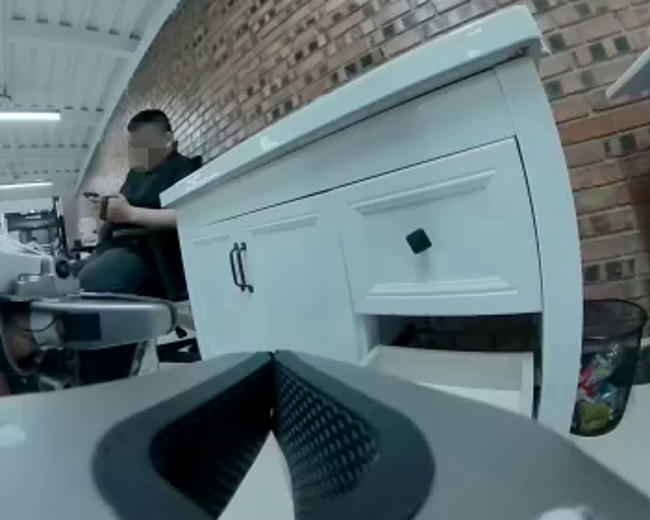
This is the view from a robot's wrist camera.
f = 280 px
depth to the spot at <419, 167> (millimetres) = 378
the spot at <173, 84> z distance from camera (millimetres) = 1544
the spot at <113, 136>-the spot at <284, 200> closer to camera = spot at <284, 200>
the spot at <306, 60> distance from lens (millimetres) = 928
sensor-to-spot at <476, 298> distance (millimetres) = 376
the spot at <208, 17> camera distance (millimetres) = 1190
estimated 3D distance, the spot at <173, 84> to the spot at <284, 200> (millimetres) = 1792
